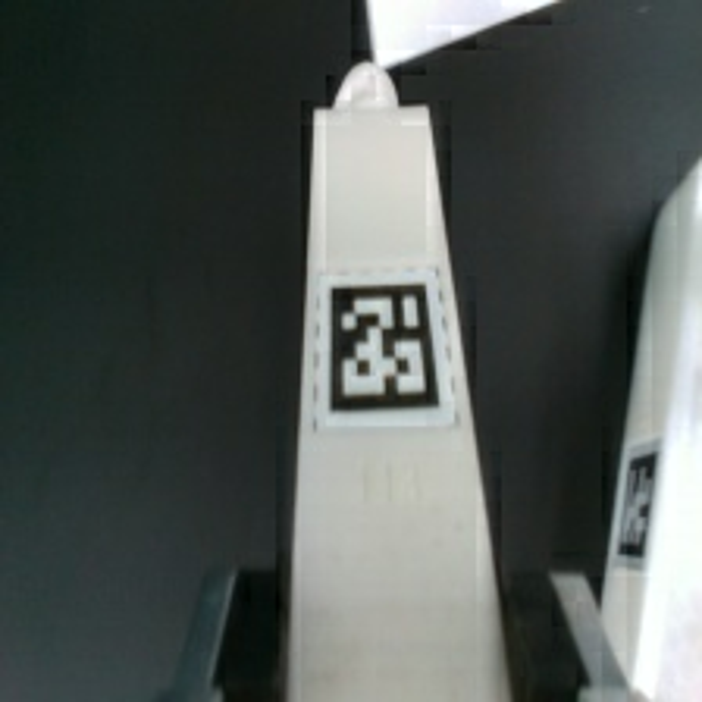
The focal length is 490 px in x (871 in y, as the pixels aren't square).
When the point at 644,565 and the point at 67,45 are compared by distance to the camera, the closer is the point at 644,565.
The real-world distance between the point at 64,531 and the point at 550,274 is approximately 204 mm.
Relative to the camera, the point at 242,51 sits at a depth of 222 mm.
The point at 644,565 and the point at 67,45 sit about 268 mm from each other.
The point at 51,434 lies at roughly 207 mm from the camera.
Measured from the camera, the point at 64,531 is 202 mm away.
